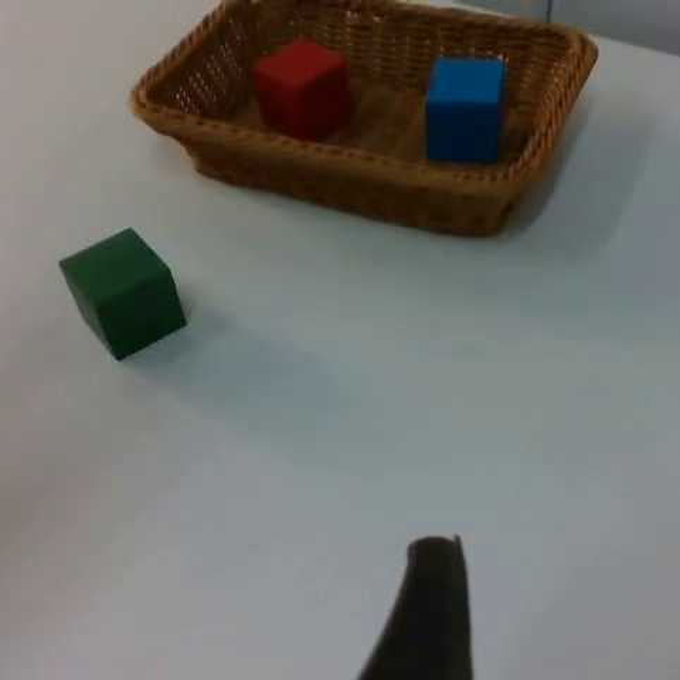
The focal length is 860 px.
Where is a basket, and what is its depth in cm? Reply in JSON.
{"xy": [357, 176], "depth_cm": 54.4}
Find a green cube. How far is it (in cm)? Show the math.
Position in the image: (123, 293)
Endpoints: (101, 243), (151, 343)
Size in the image = sqrt((151 - 101)^2 + (343 - 243)^2) = 112 px
Physical size ≈ 6.7 cm
Distance = focal length * physical size / size in the image = 860 * 6.7 / 112 = 51.4 cm
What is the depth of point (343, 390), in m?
0.50
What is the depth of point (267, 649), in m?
0.40
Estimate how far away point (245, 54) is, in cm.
69.3
